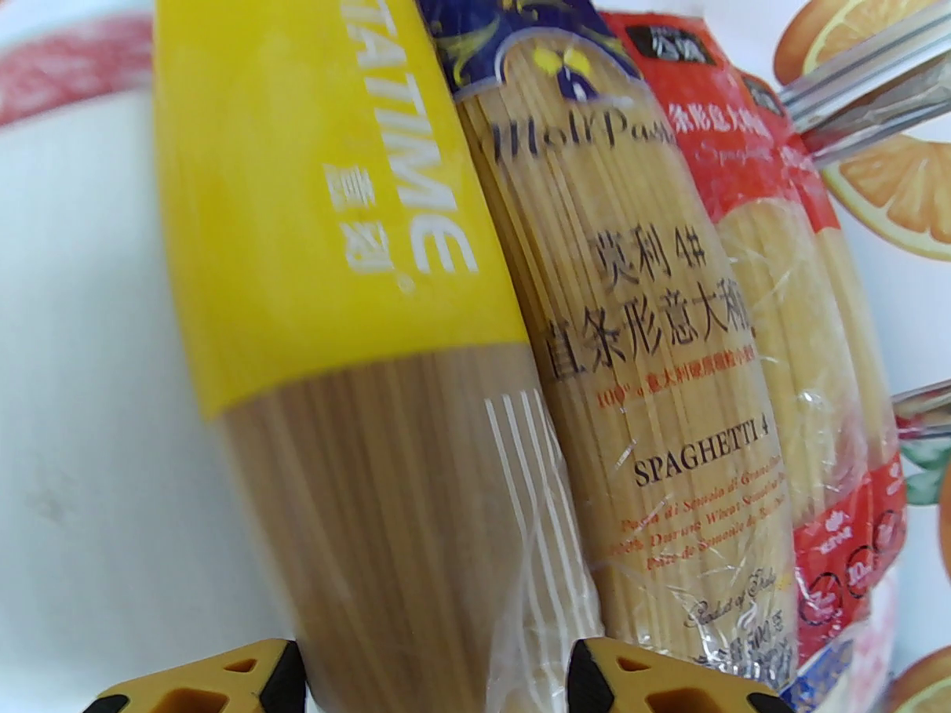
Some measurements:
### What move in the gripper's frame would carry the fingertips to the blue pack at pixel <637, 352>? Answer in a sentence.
Move the gripper 5.6 cm to the right, 3.9 cm up and 4.9 cm forward.

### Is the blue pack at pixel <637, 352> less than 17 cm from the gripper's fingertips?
Yes.

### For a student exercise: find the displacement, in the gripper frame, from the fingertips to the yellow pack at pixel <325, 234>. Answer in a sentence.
Travel 1.4 cm to the left, 6.8 cm up and 3.9 cm forward.

